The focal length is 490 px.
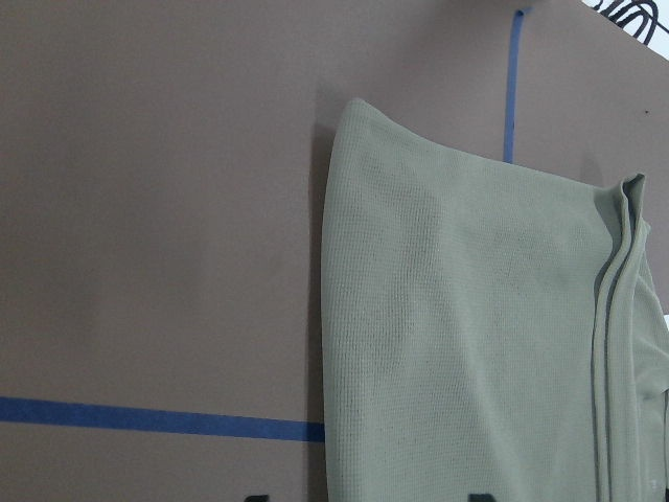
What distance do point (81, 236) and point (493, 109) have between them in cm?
30.4

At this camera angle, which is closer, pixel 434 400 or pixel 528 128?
pixel 434 400

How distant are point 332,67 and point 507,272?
0.188m

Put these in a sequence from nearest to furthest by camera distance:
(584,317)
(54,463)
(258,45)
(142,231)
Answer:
(54,463), (142,231), (258,45), (584,317)

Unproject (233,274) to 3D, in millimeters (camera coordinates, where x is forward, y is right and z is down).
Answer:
(261, -54, 11)

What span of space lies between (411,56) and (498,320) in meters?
0.196

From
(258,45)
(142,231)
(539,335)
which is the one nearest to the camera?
(142,231)

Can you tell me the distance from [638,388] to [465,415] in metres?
0.184

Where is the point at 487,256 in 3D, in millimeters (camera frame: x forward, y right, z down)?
(346, 108, 2)

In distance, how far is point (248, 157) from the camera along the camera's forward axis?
0.275m

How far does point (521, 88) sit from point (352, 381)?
0.278 meters

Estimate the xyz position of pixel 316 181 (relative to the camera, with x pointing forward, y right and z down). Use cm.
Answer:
(29.5, -1.1, -4.4)

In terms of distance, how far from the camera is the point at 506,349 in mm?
341

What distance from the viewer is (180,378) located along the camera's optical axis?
9.48 inches

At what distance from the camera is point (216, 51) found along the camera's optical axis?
0.276 m

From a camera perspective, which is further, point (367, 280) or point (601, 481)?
point (601, 481)

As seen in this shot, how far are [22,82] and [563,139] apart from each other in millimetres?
390

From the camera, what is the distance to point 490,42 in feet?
1.271

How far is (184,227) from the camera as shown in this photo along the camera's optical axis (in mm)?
253

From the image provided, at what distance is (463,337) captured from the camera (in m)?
0.323

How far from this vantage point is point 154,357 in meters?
0.236

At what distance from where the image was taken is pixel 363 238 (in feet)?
0.984

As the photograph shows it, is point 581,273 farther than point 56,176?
Yes
